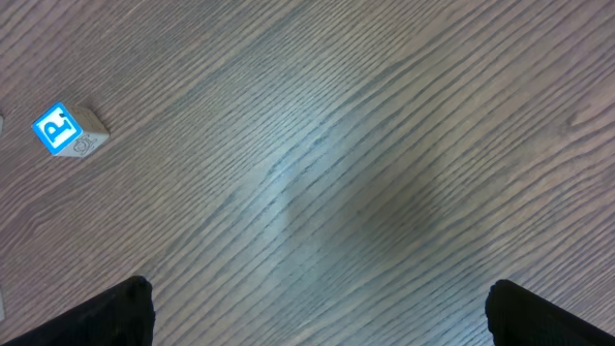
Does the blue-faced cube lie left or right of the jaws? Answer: The side of the gripper that the blue-faced cube is on is the left.
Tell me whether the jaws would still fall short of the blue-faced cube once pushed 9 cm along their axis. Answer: yes
